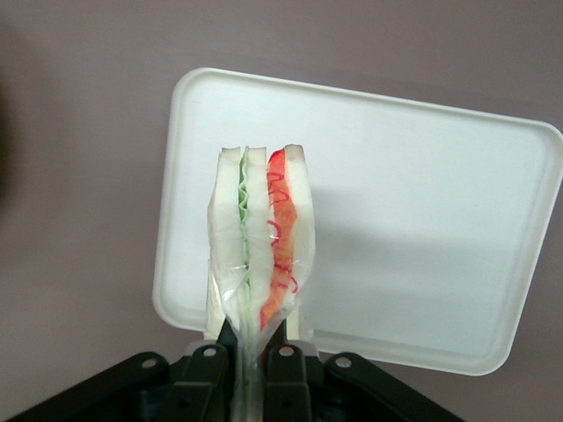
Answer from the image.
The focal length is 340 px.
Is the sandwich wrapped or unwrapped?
The sandwich is wrapped in clear plastic.
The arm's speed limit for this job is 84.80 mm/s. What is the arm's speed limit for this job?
The speed limit is 84.80 mm/s.
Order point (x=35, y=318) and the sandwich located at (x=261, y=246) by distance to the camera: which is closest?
the sandwich located at (x=261, y=246)
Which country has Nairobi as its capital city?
Nairobi is the capital of Kenya.
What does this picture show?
A black gripper holds a wrapped sandwich with green and orange-red fillings over a white tray on a greyish-brown surface.
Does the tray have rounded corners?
Yes, the tray's corners are rounded.
